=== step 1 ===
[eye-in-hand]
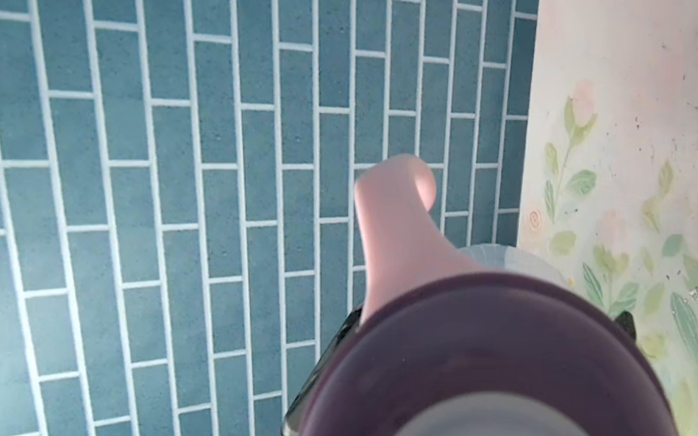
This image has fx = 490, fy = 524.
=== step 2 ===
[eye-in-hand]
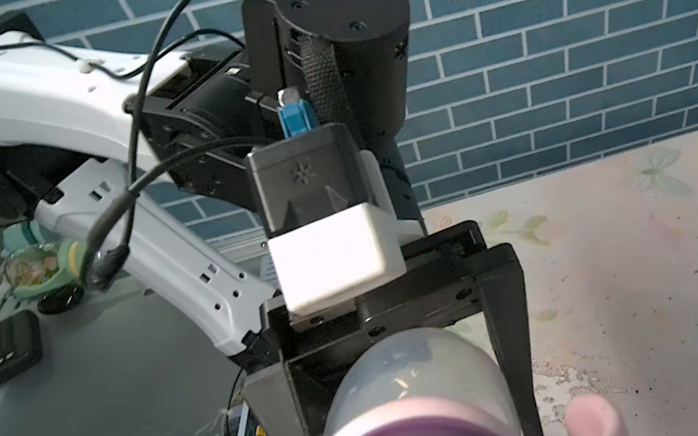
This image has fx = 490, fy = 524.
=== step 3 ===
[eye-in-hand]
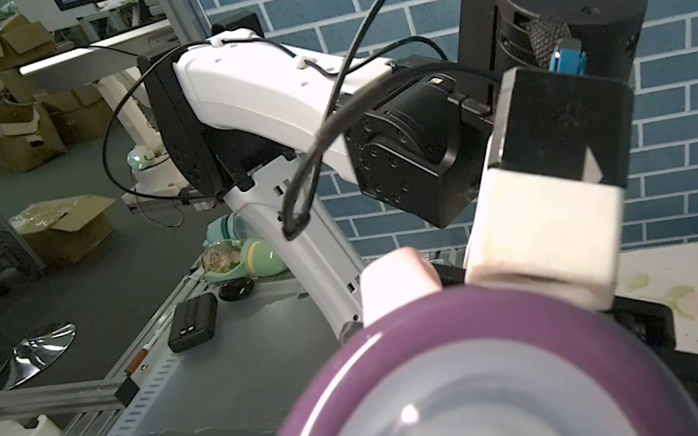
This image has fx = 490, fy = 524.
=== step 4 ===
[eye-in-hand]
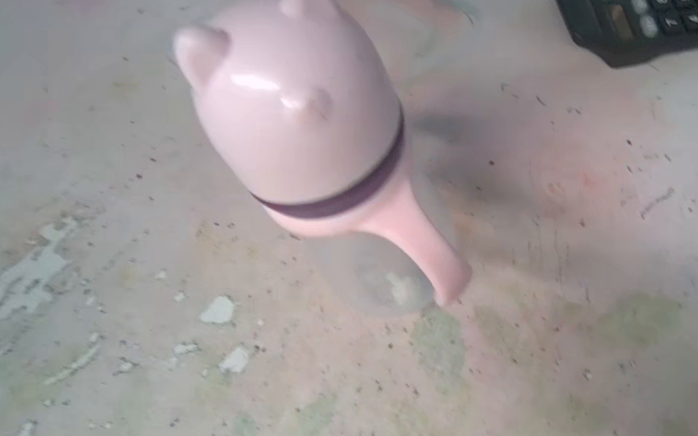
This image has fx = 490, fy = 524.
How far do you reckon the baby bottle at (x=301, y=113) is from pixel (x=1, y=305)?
Roughly 33.8cm.
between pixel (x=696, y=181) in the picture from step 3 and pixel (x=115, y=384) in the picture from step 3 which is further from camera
Pixel (x=115, y=384) in the picture from step 3.
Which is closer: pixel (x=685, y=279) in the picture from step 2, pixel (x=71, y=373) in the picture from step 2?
Pixel (x=685, y=279) in the picture from step 2.
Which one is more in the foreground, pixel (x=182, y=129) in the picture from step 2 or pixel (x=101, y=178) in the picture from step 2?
Pixel (x=182, y=129) in the picture from step 2.
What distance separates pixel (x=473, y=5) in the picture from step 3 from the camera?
Roughly 23.3cm.
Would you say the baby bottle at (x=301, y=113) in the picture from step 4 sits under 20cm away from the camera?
Yep.
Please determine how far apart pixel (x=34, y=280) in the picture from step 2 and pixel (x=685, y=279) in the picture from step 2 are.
Roughly 93.2cm.
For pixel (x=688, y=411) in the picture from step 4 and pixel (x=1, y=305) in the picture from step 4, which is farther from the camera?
Pixel (x=1, y=305) in the picture from step 4.
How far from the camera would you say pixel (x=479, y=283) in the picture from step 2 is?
Roughly 20.1cm.
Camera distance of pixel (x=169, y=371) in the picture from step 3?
Roughly 85.0cm.
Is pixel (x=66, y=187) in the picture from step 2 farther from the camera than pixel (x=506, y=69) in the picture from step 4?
Yep.
